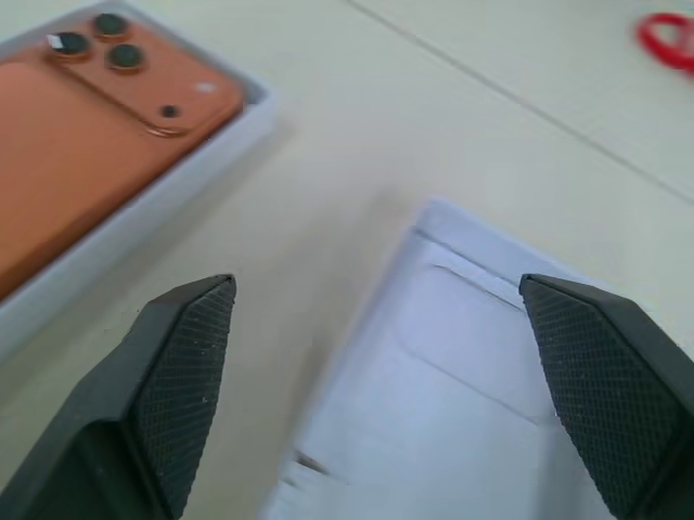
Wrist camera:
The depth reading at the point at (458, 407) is 6 inches.
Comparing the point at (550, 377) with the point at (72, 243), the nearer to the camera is the point at (550, 377).
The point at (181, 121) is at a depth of 6 inches.
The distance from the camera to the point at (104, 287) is 6 inches.
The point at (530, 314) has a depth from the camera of 4 inches.
